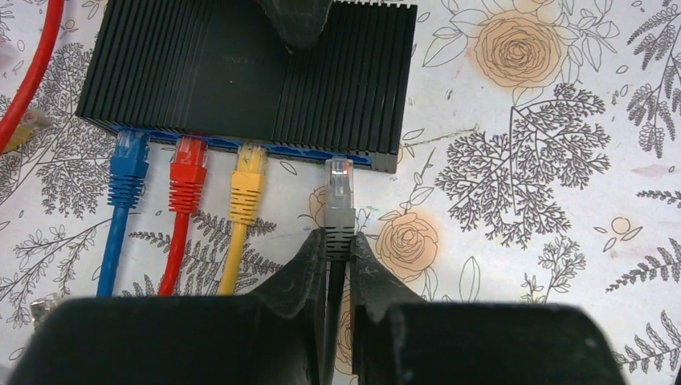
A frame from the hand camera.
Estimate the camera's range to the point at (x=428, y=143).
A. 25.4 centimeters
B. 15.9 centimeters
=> B.
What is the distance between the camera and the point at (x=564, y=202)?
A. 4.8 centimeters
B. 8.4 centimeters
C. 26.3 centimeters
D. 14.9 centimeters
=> D.
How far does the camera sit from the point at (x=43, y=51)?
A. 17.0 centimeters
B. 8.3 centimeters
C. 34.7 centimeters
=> A.
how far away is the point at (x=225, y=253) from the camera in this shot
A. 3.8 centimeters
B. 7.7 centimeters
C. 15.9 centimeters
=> C.
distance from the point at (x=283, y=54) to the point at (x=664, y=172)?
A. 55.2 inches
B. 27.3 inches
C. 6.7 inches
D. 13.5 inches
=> C.
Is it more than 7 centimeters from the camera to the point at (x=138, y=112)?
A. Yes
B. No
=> A.
